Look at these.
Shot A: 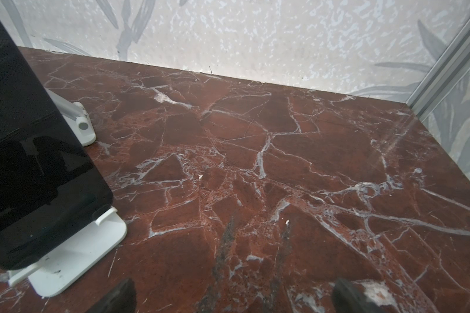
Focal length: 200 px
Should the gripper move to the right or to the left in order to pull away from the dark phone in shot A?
right
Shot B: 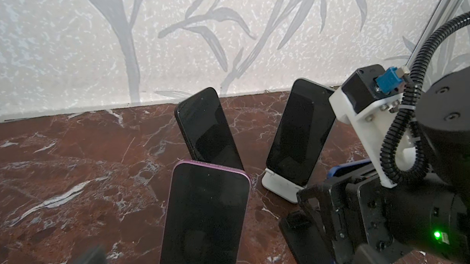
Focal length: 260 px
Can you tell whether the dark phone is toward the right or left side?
right
